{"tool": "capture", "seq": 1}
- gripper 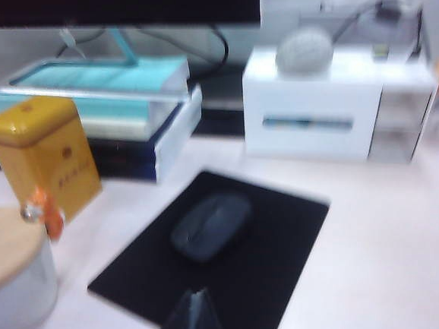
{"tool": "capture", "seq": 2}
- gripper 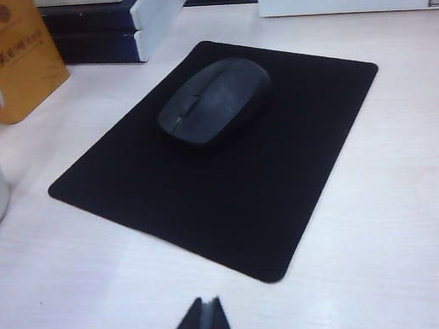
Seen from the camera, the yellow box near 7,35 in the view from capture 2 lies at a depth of 12.9 inches.
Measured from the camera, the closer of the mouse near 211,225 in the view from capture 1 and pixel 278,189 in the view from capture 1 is the mouse near 211,225 in the view from capture 1.
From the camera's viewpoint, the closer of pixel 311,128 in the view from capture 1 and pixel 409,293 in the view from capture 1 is pixel 409,293 in the view from capture 1.
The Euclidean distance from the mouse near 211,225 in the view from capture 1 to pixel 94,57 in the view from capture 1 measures 17.1 inches.
